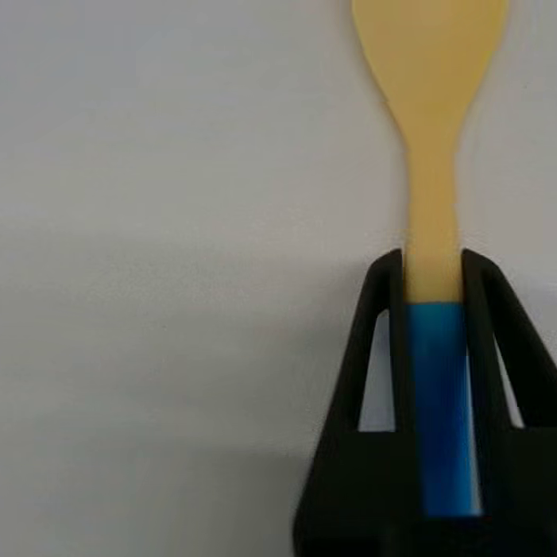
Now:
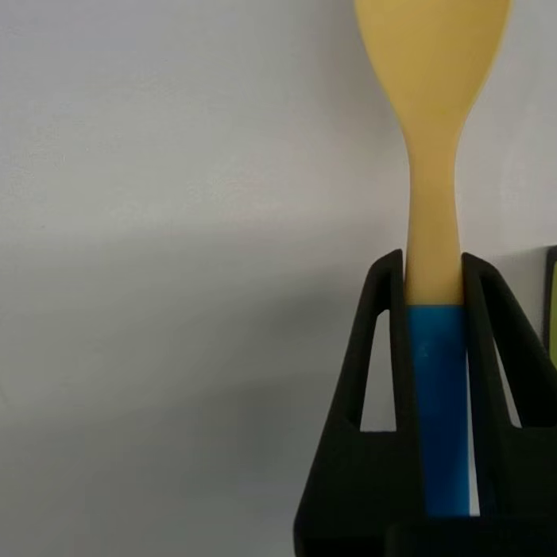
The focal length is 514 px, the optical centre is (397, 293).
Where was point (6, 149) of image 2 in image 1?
out of view
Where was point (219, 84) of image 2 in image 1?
out of view
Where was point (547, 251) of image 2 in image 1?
out of view
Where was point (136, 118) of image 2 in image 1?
out of view
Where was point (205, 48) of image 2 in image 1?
out of view
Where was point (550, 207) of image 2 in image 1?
out of view
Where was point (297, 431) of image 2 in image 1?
out of view
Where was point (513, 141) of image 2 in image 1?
out of view
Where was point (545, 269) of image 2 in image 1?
out of view
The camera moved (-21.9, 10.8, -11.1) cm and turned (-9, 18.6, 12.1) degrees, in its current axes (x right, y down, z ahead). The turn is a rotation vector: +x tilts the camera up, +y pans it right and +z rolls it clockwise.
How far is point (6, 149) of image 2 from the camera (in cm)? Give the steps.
Match in image 1: out of view, so can't triangulate
Estimated depth ~ 13.1 cm
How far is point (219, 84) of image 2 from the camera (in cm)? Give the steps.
Match in image 1: out of view, so can't triangulate
Estimated depth ~ 14.7 cm
